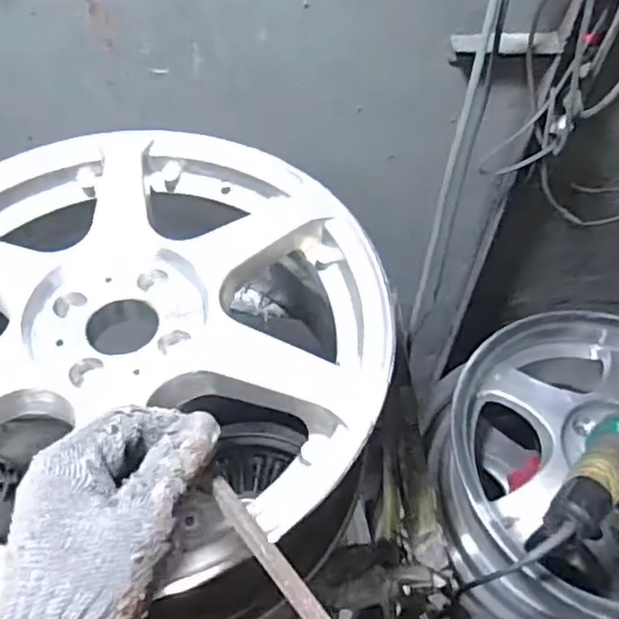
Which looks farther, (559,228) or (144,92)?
(559,228)

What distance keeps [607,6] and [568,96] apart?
0.330 feet

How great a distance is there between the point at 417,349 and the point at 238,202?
0.743 m

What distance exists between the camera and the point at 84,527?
26.8 cm

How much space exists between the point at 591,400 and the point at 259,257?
1.793 feet

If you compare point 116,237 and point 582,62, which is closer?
point 116,237

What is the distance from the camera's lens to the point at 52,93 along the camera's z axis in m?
0.775

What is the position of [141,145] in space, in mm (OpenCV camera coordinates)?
(-164, -161, 608)

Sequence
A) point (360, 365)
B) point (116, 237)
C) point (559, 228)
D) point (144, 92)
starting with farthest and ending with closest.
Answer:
1. point (559, 228)
2. point (144, 92)
3. point (116, 237)
4. point (360, 365)

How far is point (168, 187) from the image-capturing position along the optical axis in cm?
62.9

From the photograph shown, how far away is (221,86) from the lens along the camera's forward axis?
2.569ft

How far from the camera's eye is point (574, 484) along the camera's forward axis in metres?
0.727

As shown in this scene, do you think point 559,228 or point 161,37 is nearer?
point 161,37

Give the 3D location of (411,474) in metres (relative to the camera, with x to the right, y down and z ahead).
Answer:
(0.101, 0.164, 0.648)

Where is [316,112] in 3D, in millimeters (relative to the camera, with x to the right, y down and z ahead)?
(8, -255, 808)

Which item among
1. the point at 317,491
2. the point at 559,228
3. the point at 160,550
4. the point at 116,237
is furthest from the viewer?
the point at 559,228

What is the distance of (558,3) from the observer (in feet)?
2.200

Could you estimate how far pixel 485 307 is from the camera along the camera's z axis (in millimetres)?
1161

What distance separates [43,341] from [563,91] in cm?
62.5

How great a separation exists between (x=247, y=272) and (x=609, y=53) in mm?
539

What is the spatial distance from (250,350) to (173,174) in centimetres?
22.9

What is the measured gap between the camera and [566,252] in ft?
3.550

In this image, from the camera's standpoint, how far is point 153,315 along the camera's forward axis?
53.7 centimetres
